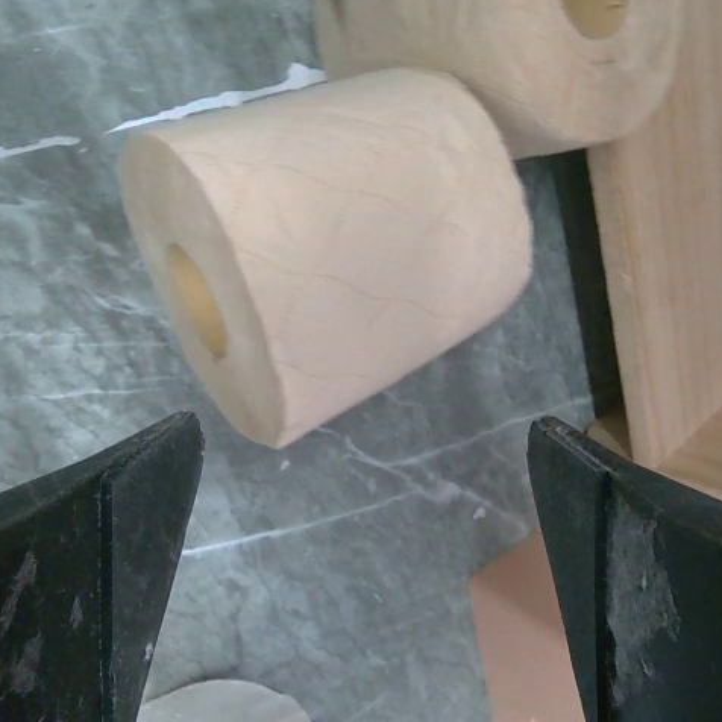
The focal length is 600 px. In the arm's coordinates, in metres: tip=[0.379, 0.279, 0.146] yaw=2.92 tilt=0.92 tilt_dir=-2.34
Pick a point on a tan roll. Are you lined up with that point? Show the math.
Tan roll: pixel (569, 70)
Where the gripper would land if lowered vertically: (312, 397)
Error right in the image ≈ 0.096 m
Error up in the image ≈ 0.107 m
Image right, in the arm's axes = (cos(yaw), sin(yaw)) = (cos(2.92), sin(2.92)) = (-0.976, 0.220)
Image up, in the arm's axes = (-sin(yaw), cos(yaw)) = (-0.220, -0.976)
Move = error right × image right + error up × image up = 0.096 × (-0.976, 0.220) + 0.107 × (-0.220, -0.976) = (-0.117, -0.083) m
New position = tip + move = (0.379, 0.279) + (-0.117, -0.083) = (0.262, 0.196) m
Distance to move = √((-0.117)² + (-0.083)²) = 0.143 m
Lined up (within 0.02 m)? 0.143 ≥ 0.02, so no
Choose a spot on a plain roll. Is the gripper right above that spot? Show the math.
Plain roll: pixel (331, 229)
Where the gripper would land if lowered vertically: (312, 397)
Error right in the image ≈ 0.004 m
Error up in the image ≈ 0.049 m
Image right, in the arm's axes = (cos(yaw), sin(yaw)) = (cos(2.92), sin(2.92)) = (-0.976, 0.220)
Image up, in the arm's axes = (-sin(yaw), cos(yaw)) = (-0.220, -0.976)
Move = error right × image right + error up × image up = 0.004 × (-0.976, 0.220) + 0.049 × (-0.220, -0.976) = (-0.015, -0.047) m
New position = tip + move = (0.379, 0.279) + (-0.015, -0.047) = (0.364, 0.232) m
Distance to move = √((-0.015)² + (-0.047)²) = 0.049 m
Lined up (within 0.02 m)? 0.049 ≥ 0.02, so no
